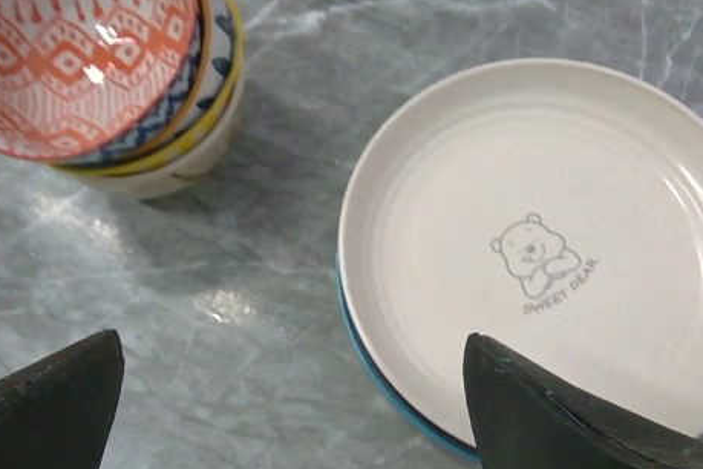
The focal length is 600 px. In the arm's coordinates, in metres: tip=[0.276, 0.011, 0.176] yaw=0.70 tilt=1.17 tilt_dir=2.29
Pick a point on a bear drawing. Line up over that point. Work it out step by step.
Bear drawing: at (559, 238)
Spot straight below the gripper: (320, 406)
Offset right in the image: about 0.121 m
Offset up in the image: about 0.080 m
Image right, in the arm's axes = (cos(yaw), sin(yaw)) = (cos(0.70), sin(0.70)) = (0.765, 0.644)
Image up, in the arm's axes = (-sin(yaw), cos(yaw)) = (-0.644, 0.765)
Move = offset right * image right + offset up * image up = 0.121 * (0.765, 0.644) + 0.080 * (-0.644, 0.765) = (0.041, 0.139) m
Target = tip + move = (0.276, 0.011) + (0.041, 0.139) = (0.317, 0.150) m
Length of the move = sqrt(0.041^2 + 0.139^2) = 0.145 m
Lined up already (within 0.02 m)? 0.145 >= 0.02, so no
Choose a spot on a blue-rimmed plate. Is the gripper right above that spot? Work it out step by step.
Blue-rimmed plate: at (398, 400)
Spot straight below the gripper: (320, 406)
Offset right in the image: about 0.038 m
Offset up in the image: about 0.000 m
Image right, in the arm's axes = (cos(yaw), sin(yaw)) = (cos(0.70), sin(0.70)) = (0.765, 0.644)
Image up, in the arm's axes = (-sin(yaw), cos(yaw)) = (-0.644, 0.765)
Move = offset right * image right + offset up * image up = 0.038 * (0.765, 0.644) + 0.000 * (-0.644, 0.765) = (0.029, 0.024) m
Target = tip + move = (0.276, 0.011) + (0.029, 0.024) = (0.305, 0.035) m
Length of the move = sqrt(0.029^2 + 0.024^2) = 0.038 m
Lined up (within 0.02 m)? 0.038 >= 0.02, so no
